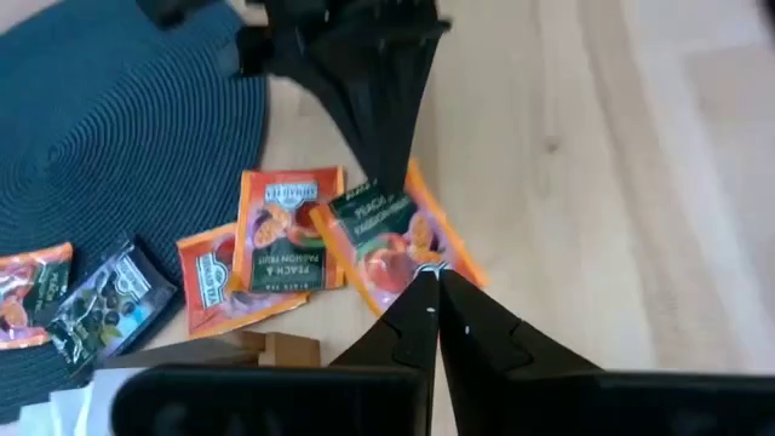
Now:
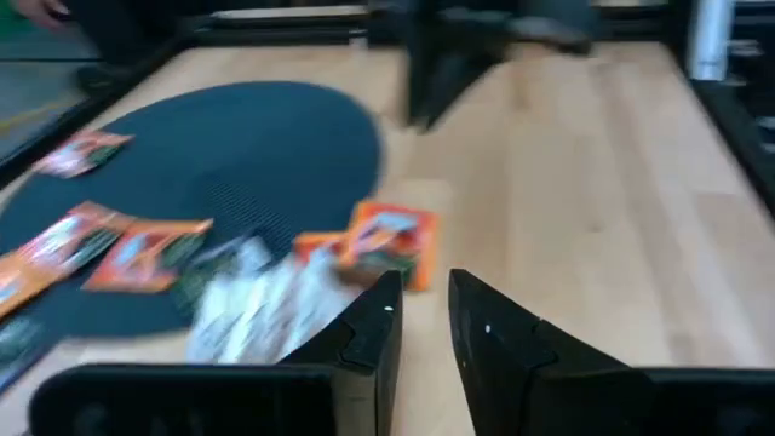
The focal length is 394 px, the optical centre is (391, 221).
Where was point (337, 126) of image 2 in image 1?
[198, 48]
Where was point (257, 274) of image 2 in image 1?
[138, 301]
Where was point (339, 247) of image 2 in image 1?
[232, 245]
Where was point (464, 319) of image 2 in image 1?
on the gripper
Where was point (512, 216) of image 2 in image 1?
[435, 147]
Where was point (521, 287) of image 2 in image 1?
[451, 254]
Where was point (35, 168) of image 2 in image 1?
out of view
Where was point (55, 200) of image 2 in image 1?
out of view
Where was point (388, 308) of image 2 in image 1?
on the gripper
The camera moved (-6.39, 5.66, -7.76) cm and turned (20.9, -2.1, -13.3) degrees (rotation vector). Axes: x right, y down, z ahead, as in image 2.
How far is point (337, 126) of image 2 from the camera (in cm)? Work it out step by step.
In image 1: (198, 48)
Lens distortion: small
Corrected for the turn = (198, 48) rotated by (-20.9, 2.1, 13.3) degrees = (258, 169)
Disparity in x = 258 - 337 = -79 px
Pixels from centre = 258 - 391 = -133 px
Depth = (focal length * move right - pixels from centre * move ahead) / disparity = (394 * (-6.39) - (-133) * (-7.76)) / (-79) = (-2517.66 - 1032.08) / (-79) = -3549.74 / (-79) = 44.9 cm
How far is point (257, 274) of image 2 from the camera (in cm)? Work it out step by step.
In image 1: (138, 301)
Lens distortion: small
Corrected for the turn = (138, 301) rotated by (-20.9, 2.1, 13.3) degrees = (98, 394)
Disparity in x = 98 - 257 = -159 px
Pixels from centre = 98 - 391 = -293 px
Depth = (focal length * move right - pixels from centre * move ahead) / disparity = (394 * (-6.39) - (-293) * (-7.76)) / (-159) = (-2517.66 - 2273.68) / (-159) = -4791.34 / (-159) = 30.1 cm
